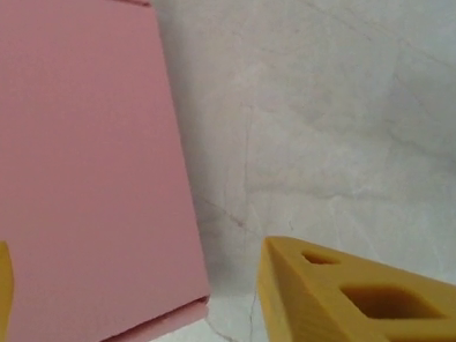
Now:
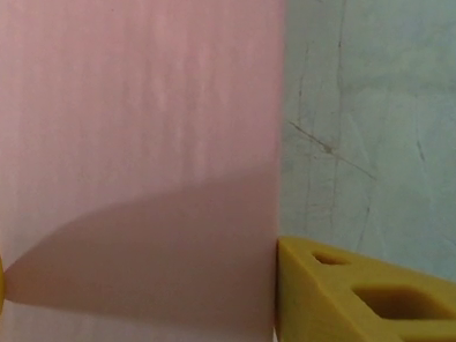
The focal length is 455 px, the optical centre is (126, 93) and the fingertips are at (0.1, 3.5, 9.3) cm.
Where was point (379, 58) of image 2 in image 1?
[267, 174]
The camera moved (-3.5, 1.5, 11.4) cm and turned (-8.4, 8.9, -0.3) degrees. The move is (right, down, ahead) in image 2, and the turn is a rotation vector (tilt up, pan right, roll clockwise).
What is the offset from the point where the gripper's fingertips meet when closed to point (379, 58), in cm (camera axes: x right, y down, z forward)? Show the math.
Match in image 1: (267, 174)
Lens distortion: small
Corrected for the turn = (267, 174) rotated by (8.4, -8.9, 0.3) degrees = (191, 105)
Disparity in x = 191 - 379 = -188 px
Pixels from centre = 191 - 126 = 65 px
Depth = (focal length · move right - pixels from centre · move ahead) / disparity = (455 · (-3.5) - 65 · 11.4) / (-188) = (-1592.5 - 741) / (-188) = -2333.5 / (-188) = 12.4 cm
Right of the camera = (x - centre x) · depth / focal length = (379 - 126) · 12.4 / 455 = 6.9 cm
Down from the camera = (y - centre y) · depth / focal length = (58 - 93) · 12.4 / 455 = -1.0 cm
From the fingertips = (right, down, depth) - fingertips = (6.9, -1.0, 12.4) - (0.1, 3.5, 9.3) = (6.8, -4.5, 3.1) cm
Between the fingers? no
